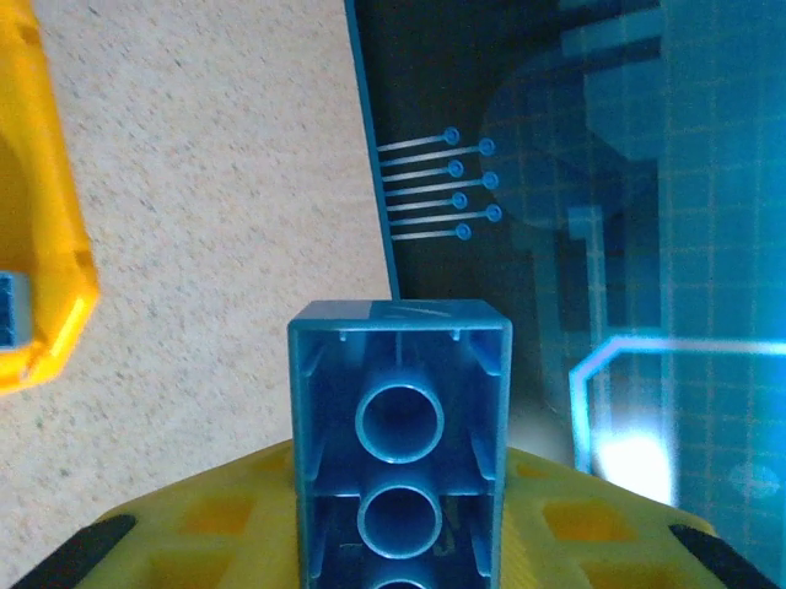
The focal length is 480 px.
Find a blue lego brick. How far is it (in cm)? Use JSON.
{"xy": [402, 381], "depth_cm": 6.9}
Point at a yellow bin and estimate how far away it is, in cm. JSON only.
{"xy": [44, 244], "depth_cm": 20.0}
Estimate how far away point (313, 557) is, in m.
0.072
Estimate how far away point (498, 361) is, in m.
0.069
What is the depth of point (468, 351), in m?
0.074
